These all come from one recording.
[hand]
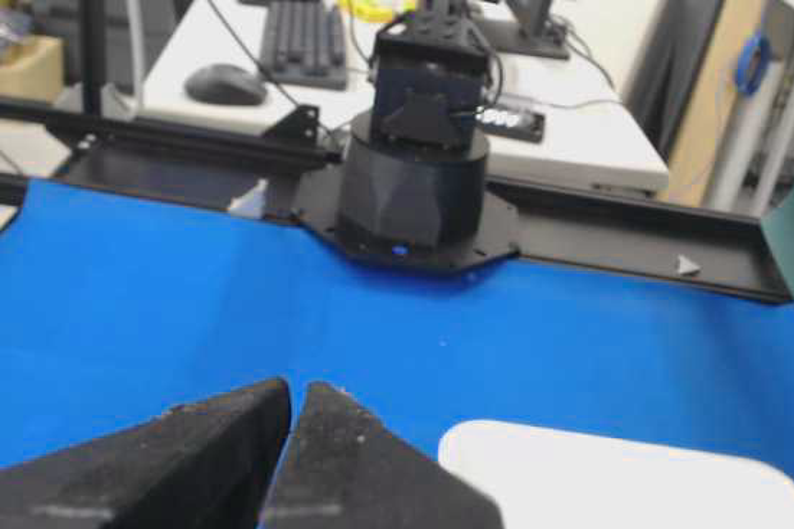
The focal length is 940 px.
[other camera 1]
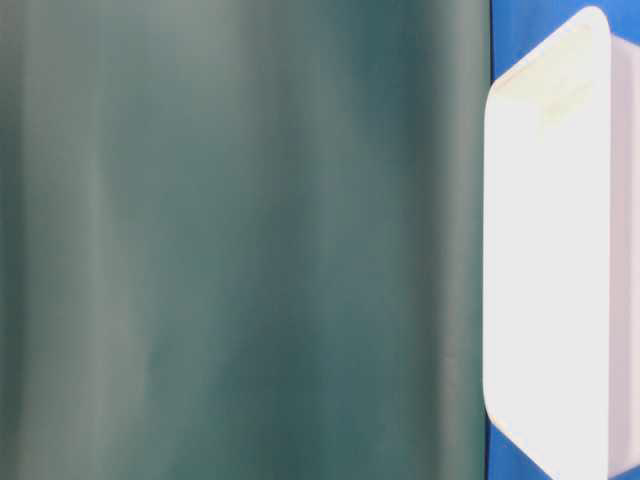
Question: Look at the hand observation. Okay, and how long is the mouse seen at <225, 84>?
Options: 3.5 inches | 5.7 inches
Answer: 3.5 inches

